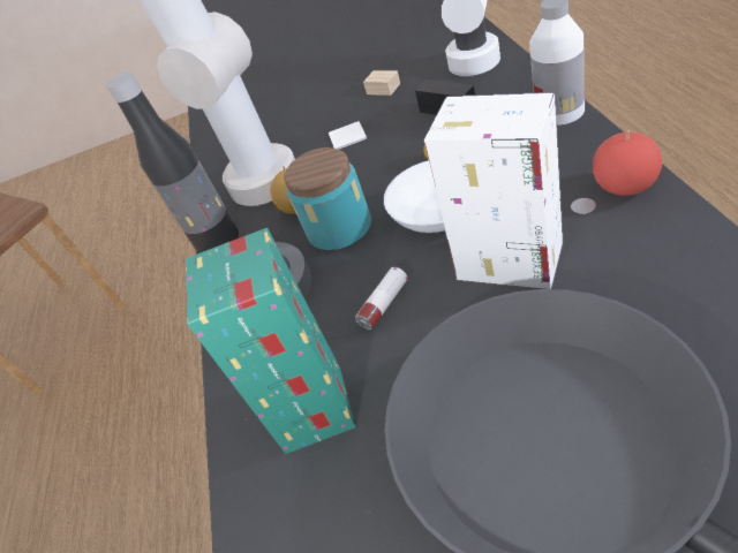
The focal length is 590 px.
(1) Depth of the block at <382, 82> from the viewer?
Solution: Close to 90.1 cm.
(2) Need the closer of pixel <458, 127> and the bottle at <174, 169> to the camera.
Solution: Should be pixel <458, 127>.
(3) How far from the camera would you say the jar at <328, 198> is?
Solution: Roughly 63.8 cm.
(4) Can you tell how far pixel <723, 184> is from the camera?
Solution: Maybe 175.2 cm.
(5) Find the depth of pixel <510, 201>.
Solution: I'd say 50.7 cm.
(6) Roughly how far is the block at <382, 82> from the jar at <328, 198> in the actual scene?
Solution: They're about 34.3 cm apart.
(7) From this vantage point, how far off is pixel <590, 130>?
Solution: I'd say 72.2 cm.
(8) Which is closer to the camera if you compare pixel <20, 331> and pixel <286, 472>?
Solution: Pixel <286, 472> is in front.
